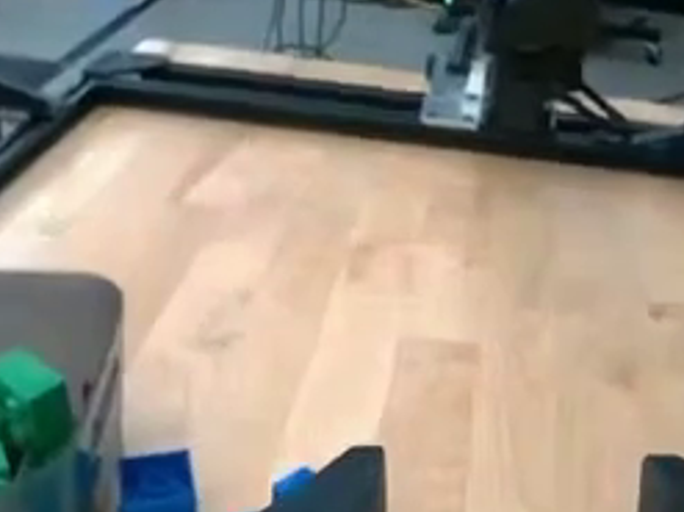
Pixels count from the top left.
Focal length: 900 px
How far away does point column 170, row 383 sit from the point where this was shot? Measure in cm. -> 49.2 cm
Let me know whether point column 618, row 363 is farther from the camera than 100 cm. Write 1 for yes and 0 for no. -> 0
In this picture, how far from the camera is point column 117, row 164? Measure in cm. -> 71.7 cm
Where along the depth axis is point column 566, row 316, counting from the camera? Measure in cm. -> 56.2 cm
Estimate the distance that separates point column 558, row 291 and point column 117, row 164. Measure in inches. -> 13.8 in
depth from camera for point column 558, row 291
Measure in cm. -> 58.5 cm
